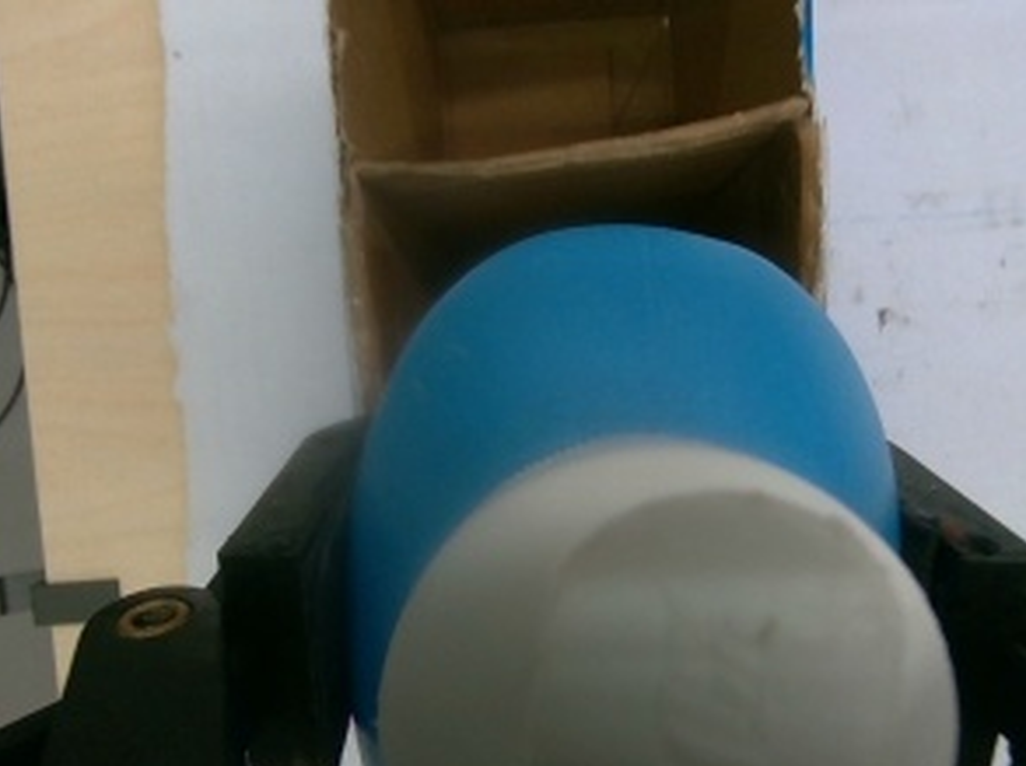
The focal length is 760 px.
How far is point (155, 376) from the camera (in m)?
0.36
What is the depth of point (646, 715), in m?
0.05
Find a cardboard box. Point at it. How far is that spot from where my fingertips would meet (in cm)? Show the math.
Where the fingertips would meet: pixel (580, 471), depth ≈ 11.4 cm
Cardboard box: pixel (544, 113), depth ≈ 31.4 cm
Ahead = object depth − fingertip depth = 31.4 − 11.4 = 20.0 cm
Right of the fingertips ≈ 0.2 cm
Down from the fingertips ≈ -13.5 cm
Straight-line distance = √(ahead² + right² + down²) = √(20.0² + 0.2² + (-13.5)²) = 24.1 cm
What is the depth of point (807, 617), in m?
0.05
